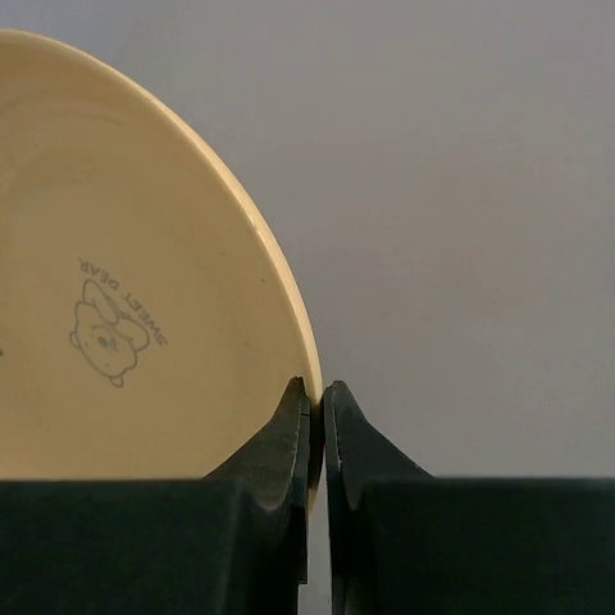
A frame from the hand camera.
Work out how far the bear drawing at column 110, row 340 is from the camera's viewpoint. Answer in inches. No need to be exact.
Depth: 7 in.
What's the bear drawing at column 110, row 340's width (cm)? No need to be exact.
Something like 3 cm.
